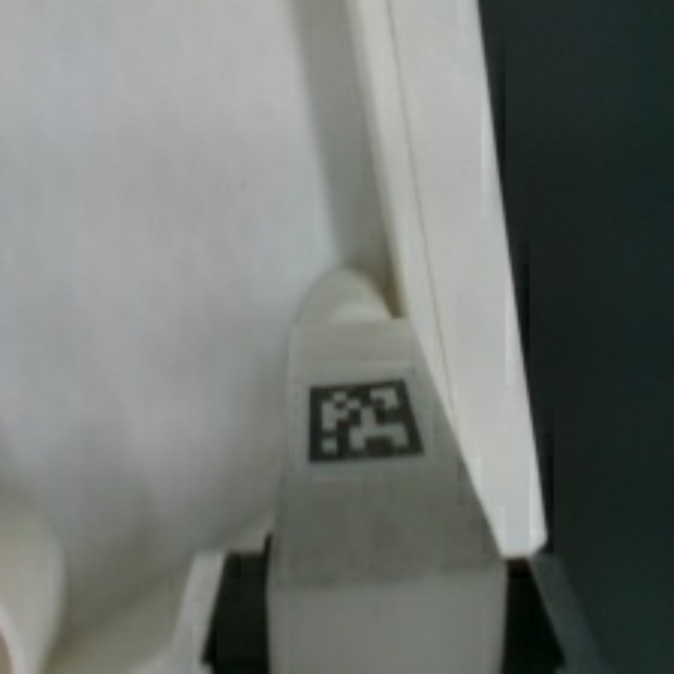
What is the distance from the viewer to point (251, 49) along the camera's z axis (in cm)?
13.5

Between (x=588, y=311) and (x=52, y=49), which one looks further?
(x=588, y=311)

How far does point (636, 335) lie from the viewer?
0.538 ft

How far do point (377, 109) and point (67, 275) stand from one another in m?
0.094

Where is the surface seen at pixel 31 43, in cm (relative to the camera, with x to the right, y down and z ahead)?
(-8.4, -4.4, 12.9)

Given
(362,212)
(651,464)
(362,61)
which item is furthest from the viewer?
(651,464)

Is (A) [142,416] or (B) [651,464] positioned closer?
(A) [142,416]

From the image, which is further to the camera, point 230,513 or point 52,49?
point 230,513

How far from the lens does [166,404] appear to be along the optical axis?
14.8cm

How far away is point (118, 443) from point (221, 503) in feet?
0.108

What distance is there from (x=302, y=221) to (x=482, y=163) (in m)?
0.053

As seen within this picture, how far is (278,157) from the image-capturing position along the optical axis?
0.140 m

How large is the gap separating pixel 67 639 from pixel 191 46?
115 millimetres

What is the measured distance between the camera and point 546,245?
15.6 cm

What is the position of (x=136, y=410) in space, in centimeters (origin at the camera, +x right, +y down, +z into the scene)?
(-6.4, 1.4, 14.8)

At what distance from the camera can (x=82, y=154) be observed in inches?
5.31

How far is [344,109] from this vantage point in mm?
140

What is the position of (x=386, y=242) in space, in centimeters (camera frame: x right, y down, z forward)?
(1.4, -1.6, 14.7)

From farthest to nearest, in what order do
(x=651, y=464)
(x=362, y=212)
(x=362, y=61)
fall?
1. (x=651, y=464)
2. (x=362, y=212)
3. (x=362, y=61)

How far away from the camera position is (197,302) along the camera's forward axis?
144 mm

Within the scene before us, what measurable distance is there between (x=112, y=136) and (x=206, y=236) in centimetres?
2.9

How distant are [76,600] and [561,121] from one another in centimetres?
17.7

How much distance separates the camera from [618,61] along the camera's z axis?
148 mm
